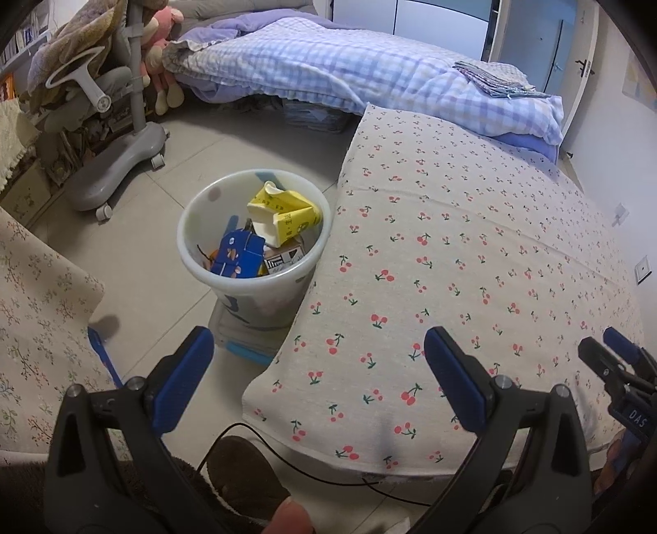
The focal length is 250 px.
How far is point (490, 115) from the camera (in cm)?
38.0
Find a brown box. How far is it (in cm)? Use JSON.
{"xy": [283, 257], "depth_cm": 27.6}
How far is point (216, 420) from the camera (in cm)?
40.3
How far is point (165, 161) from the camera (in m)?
0.900
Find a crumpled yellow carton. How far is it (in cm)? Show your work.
Location: (288, 214)
Endpoints: (263, 238), (300, 193)
Apparent size = sqrt((300 - 263)**2 + (238 - 193)**2) = 58 px
Real size ~ 6.6 cm
Distance = focal length * real size / apparent size = 250 * 6.6 / 58 = 28.4 cm
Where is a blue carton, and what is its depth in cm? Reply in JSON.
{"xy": [238, 257], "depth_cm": 28.2}
